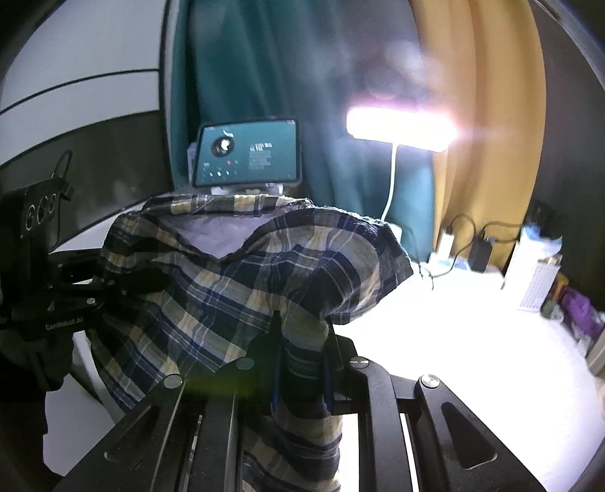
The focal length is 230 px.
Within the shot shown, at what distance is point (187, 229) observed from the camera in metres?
0.159

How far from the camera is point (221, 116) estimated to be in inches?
21.93

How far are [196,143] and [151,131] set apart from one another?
0.435 ft

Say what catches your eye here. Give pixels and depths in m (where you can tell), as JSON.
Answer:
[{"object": "plaid pants", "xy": [235, 273]}, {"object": "white table", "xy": [473, 341], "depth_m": 0.277}, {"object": "teal curtain", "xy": [265, 57]}]

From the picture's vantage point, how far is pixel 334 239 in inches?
4.47

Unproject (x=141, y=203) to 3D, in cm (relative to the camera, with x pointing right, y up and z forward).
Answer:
(-40.0, 13.3, 47.4)

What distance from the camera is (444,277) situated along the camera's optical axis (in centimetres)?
42.6

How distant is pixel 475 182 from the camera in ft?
1.174

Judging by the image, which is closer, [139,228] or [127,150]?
[139,228]

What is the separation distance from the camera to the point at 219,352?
0.127 metres

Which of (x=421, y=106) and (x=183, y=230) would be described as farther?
(x=421, y=106)

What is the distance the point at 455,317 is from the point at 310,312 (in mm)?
368

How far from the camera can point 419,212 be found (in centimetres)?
41.0

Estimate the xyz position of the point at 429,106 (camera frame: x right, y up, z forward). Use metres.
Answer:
(0.203, 0.234, 0.264)

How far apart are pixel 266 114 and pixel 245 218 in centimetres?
51.8

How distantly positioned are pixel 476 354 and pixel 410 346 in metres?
0.119

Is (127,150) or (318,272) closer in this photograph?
(318,272)

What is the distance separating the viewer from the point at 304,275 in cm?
11.0
